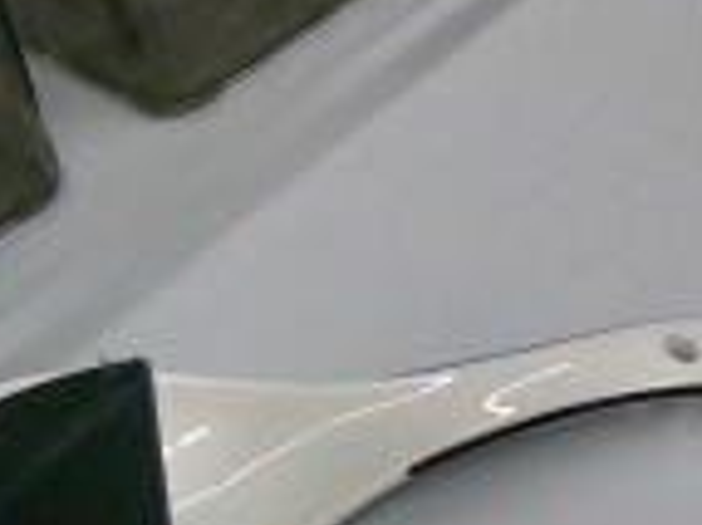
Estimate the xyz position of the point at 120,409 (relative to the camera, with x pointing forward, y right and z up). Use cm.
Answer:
(8.1, -1.6, -1.1)

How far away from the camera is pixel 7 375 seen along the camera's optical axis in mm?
196

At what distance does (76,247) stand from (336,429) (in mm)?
73

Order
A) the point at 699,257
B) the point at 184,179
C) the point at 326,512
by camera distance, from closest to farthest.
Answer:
1. the point at 326,512
2. the point at 699,257
3. the point at 184,179

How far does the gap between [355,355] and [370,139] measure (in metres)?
0.059

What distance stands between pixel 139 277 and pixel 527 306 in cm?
7.2

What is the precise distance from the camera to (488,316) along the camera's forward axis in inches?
7.73

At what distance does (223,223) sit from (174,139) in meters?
0.028

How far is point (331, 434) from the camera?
0.168 m

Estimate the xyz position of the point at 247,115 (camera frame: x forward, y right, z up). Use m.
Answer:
(0.241, -0.021, 0.031)

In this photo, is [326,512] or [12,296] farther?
[12,296]

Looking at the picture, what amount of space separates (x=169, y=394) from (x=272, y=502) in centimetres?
2.6

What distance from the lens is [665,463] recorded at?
17.1 centimetres

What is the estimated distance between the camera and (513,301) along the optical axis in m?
0.198

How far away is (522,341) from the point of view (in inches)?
7.54

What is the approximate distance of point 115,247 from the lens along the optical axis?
0.707 ft

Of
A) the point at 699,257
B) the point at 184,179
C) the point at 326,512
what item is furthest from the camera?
the point at 184,179

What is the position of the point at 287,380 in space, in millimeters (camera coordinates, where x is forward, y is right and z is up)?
(190, -10, -21)

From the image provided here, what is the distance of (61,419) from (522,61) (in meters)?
0.190

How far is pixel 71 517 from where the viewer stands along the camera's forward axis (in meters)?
0.076

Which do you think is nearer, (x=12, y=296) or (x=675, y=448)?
(x=675, y=448)

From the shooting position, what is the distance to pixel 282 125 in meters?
0.238

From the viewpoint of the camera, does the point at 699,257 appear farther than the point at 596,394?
Yes
